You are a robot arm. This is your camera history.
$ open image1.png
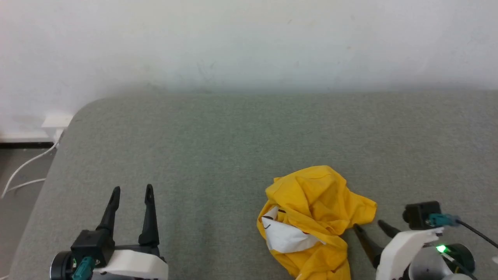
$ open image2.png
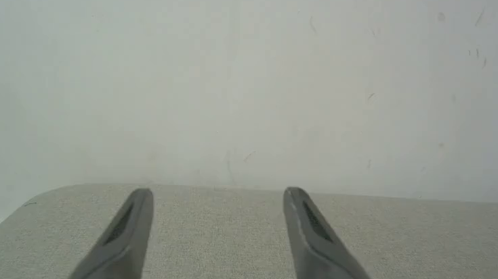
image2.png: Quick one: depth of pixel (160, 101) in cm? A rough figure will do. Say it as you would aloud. fifty-eight centimetres
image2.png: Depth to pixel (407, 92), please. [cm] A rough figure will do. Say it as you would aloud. fifty-nine centimetres
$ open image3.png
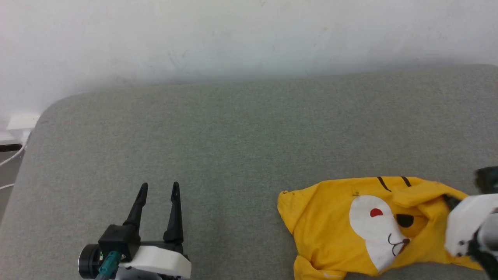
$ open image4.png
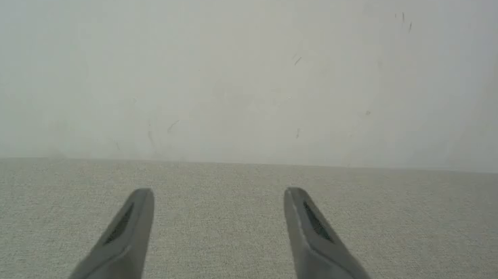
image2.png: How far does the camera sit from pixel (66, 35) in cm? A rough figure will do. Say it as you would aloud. fifty-three centimetres
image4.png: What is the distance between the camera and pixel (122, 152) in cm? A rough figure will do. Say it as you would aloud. fifty-seven centimetres
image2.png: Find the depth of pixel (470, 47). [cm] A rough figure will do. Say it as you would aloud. fifty-six centimetres
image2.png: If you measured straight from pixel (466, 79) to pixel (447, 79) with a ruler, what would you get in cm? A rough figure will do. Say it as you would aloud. three centimetres
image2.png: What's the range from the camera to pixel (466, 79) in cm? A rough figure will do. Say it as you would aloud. fifty-eight centimetres
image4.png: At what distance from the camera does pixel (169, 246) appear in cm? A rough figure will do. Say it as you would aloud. twenty-seven centimetres
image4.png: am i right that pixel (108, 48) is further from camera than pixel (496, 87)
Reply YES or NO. NO
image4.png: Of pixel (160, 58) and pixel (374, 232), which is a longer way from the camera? pixel (160, 58)
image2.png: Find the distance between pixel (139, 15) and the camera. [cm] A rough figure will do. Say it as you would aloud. fifty-two centimetres
